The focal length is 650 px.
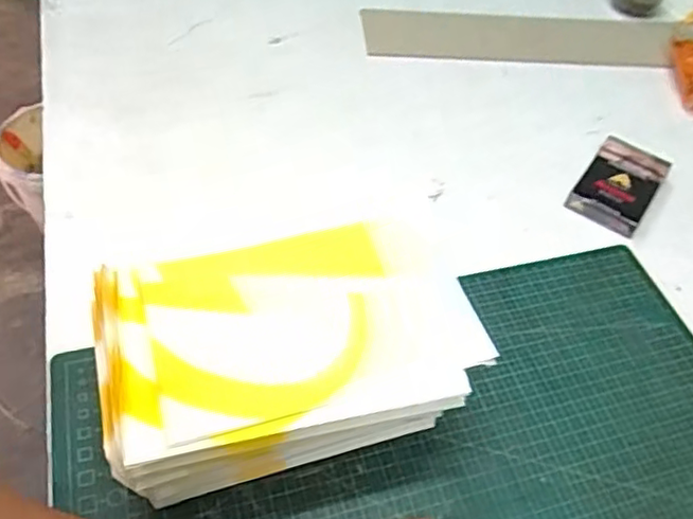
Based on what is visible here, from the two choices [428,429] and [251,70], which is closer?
[428,429]

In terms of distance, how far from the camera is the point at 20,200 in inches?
53.69

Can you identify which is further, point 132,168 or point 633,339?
point 132,168

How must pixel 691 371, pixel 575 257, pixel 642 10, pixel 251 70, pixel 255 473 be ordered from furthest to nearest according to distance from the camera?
pixel 642 10
pixel 251 70
pixel 575 257
pixel 691 371
pixel 255 473

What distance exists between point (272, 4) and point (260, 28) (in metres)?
0.044

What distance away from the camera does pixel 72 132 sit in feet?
1.997

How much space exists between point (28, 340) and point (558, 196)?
3.659 ft

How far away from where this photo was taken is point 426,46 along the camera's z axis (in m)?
0.705

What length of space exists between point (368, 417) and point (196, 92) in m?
0.423

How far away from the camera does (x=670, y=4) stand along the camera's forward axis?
77.3 centimetres

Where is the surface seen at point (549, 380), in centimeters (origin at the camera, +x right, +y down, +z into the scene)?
(14.4, 8.6, 46.3)

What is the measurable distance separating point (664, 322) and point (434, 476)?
22.8 cm

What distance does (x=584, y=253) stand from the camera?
538 millimetres

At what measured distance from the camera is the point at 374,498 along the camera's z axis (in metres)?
0.396

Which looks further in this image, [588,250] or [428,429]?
[588,250]

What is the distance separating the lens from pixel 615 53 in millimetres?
717

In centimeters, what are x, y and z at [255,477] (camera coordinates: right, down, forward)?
(-5.5, 13.1, 39.2)

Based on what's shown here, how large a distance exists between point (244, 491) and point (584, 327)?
0.904 feet

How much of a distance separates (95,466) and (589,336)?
354mm

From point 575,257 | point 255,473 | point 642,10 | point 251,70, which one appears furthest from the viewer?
point 642,10

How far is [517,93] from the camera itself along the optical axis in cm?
66.6

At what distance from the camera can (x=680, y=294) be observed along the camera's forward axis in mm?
521

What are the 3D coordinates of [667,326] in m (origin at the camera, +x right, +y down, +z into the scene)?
(0.246, 0.052, 0.499)
